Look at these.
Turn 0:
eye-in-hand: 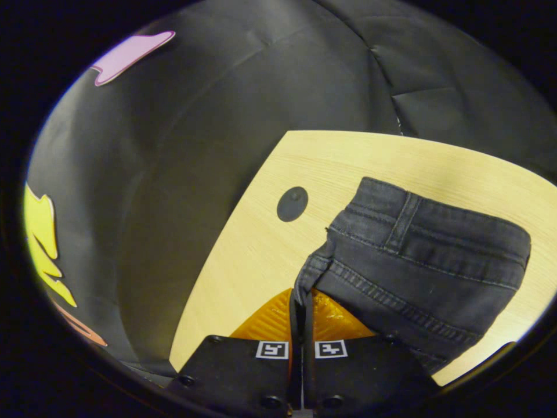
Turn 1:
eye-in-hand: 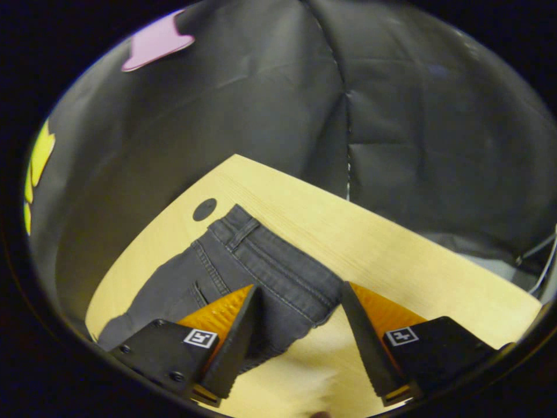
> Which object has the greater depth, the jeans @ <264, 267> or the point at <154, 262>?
The point at <154, 262>, I'd say.
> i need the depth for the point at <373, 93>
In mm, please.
Roughly 437 millimeters from the viewpoint.
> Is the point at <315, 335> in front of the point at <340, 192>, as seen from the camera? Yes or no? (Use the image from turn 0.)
yes
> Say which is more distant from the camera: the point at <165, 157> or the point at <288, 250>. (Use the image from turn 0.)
The point at <165, 157>, by depth.
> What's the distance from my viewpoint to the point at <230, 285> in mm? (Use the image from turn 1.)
Somewhere near 183 millimeters.
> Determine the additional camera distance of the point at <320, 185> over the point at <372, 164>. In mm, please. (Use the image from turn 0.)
About 45 millimeters further away.
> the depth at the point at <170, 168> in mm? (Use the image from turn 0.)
281 millimeters, roughly.
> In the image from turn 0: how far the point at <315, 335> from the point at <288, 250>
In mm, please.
160 millimeters or so.
